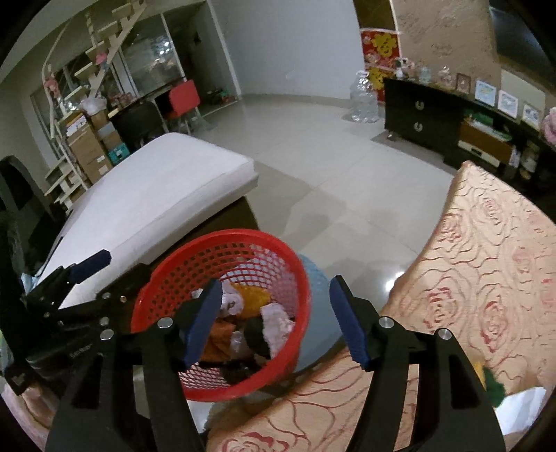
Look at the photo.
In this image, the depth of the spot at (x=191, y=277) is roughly 28.8cm.
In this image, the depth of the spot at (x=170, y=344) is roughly 6.5cm.
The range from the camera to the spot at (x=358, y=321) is 7.7cm.
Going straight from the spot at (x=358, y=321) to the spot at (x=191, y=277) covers 26.4cm.
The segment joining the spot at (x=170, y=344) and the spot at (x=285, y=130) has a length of 182.0cm.
